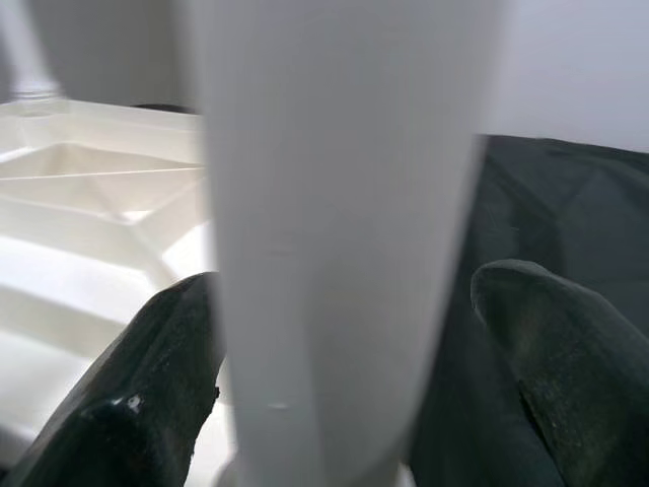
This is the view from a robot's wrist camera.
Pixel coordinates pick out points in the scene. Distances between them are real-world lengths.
Kindly provide the distance between the spot at pixel <568, 206> and the spot at pixel <556, 399>. Answer in a sentence.
I get 27.9 cm.
distance from camera to the spot at pixel <549, 282>? Tell me briefly.
Looks like 7.8 cm.
How far are the spot at pixel <549, 282> and the spot at pixel <342, 457> from each other? Tell me briefly.
About 5.1 cm, straight-line.
Depth comparison between the spot at pixel <568, 206> and the spot at pixel <204, 345>: which is farther? Answer in a sentence.
The more distant is the spot at pixel <568, 206>.
Would the spot at pixel <342, 457> be more than 3 cm from the camera in this shot? Return a boolean.
True
